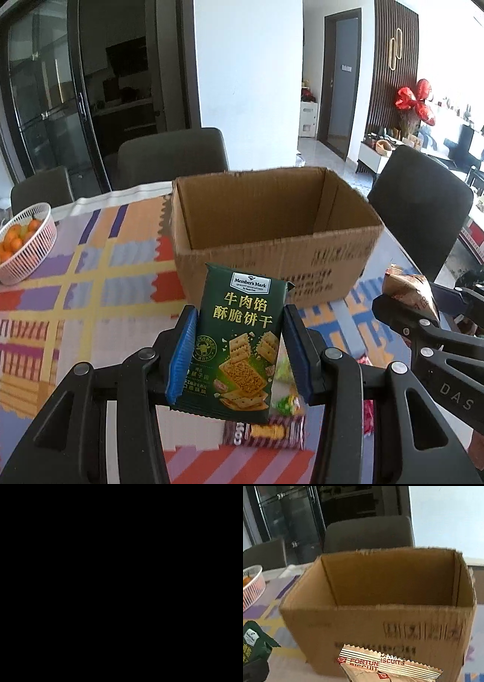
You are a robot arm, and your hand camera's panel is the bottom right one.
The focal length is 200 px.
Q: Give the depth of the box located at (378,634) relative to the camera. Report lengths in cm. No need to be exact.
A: 21 centimeters.
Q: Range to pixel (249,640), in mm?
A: 138 millimeters.
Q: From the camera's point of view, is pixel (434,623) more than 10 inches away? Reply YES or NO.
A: NO.
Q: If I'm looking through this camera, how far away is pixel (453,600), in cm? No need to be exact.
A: 32 centimeters.
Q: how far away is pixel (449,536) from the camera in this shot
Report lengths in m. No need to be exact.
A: 1.27 meters.
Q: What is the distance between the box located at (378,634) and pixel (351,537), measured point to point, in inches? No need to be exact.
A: 25 inches.
